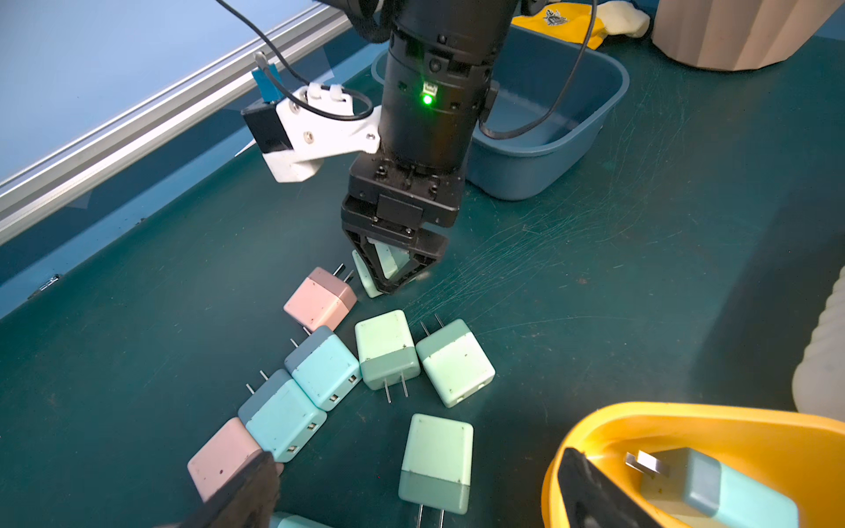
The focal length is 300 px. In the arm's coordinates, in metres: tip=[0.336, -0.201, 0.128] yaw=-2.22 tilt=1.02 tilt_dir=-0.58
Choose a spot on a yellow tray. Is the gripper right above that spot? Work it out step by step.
Yellow tray: pixel (749, 435)
Spot straight below the gripper: (437, 460)
Gap right in the picture ≈ 0.150 m
Gap up in the picture ≈ 0.007 m
Picture right, in the arm's axes = (cos(yaw), sin(yaw)) = (cos(-2.22), sin(-2.22)) = (-0.605, -0.797)
Picture up, in the arm's axes = (-sin(yaw), cos(yaw)) = (0.797, -0.605)
Move = gap right × picture right + gap up × picture up = 0.150 × (-0.605, -0.797) + 0.007 × (0.797, -0.605) = (-0.085, -0.124) m
Goal = tip + move = (0.336, -0.201) + (-0.085, -0.124) = (0.251, -0.325) m
Length of the move = √((-0.085)² + (-0.124)²) = 0.150 m
Lined up (within 0.02 m)? 0.150 ≥ 0.02, so no
